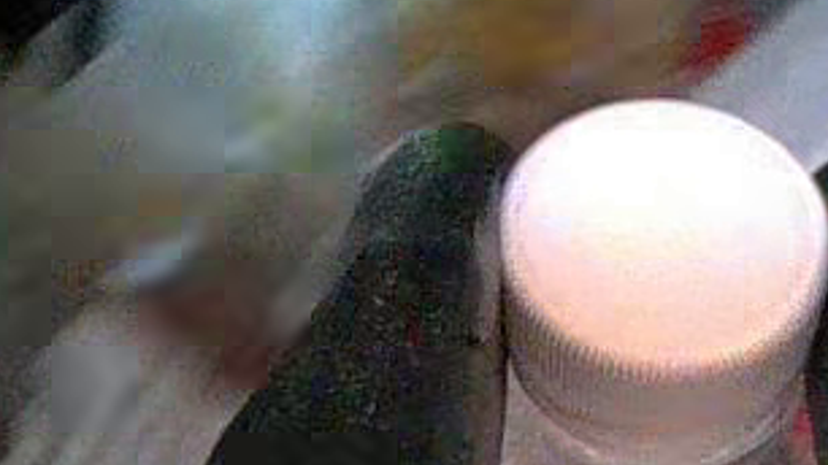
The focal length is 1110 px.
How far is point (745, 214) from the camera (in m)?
0.087
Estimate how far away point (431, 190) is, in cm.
8.7
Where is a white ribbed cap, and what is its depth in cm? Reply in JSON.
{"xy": [664, 231], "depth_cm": 8.6}
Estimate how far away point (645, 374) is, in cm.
7.9
